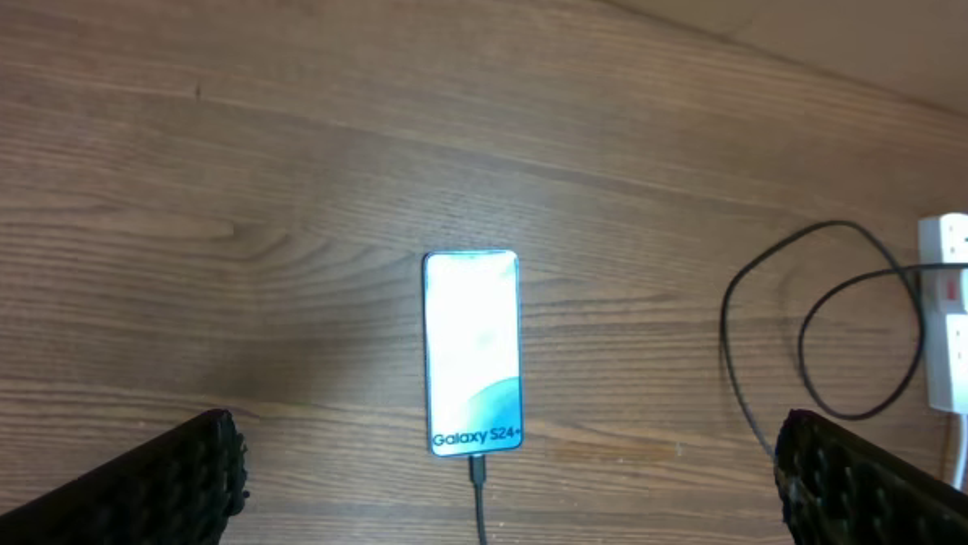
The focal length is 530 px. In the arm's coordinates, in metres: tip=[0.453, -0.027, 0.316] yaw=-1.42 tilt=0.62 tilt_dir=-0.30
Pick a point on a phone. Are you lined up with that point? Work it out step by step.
Phone: at (472, 341)
Where the gripper would land, going straight down: (366, 334)
Gap right in the picture ≈ 0.080 m
Gap up in the picture ≈ -0.006 m
Picture right, in the arm's axes = (cos(yaw), sin(yaw)) = (cos(-1.42), sin(-1.42)) = (0.150, -0.989)
Picture up, in the arm's axes = (-sin(yaw), cos(yaw)) = (0.989, 0.150)
Move = gap right × picture right + gap up × picture up = 0.080 × (0.150, -0.989) + (-0.006) × (0.989, 0.150) = (0.006, -0.080) m
Target = tip + move = (0.453, -0.027) + (0.006, -0.080) = (0.459, -0.107) m
Distance to move = √(0.006² + (-0.080)²) = 0.080 m
Lined up (within 0.02 m)? 0.080 ≥ 0.02, so no
